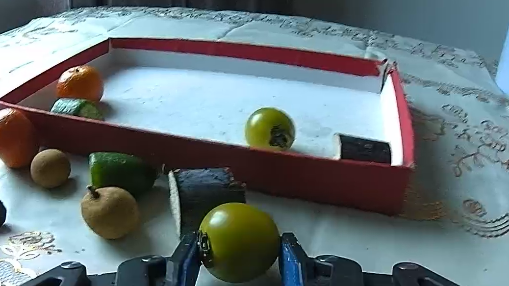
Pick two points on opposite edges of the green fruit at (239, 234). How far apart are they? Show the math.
Real span ≈ 2.9 cm
Edges: (237, 203), (243, 281)
Span in pixels = sqrt((243 - 237)^2 + (281 - 203)^2) = 78 px
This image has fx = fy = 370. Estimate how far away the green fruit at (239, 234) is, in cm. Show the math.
Distance = focal length * real span / span in pixels = 370 * 2.9 / 78 = 13.8 cm
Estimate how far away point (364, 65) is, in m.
0.347
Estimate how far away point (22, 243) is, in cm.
16.9
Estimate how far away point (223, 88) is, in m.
0.352
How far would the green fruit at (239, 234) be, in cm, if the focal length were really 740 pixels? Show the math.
Distance = focal length * real span / span in pixels = 740 * 2.9 / 78 = 27.5 cm
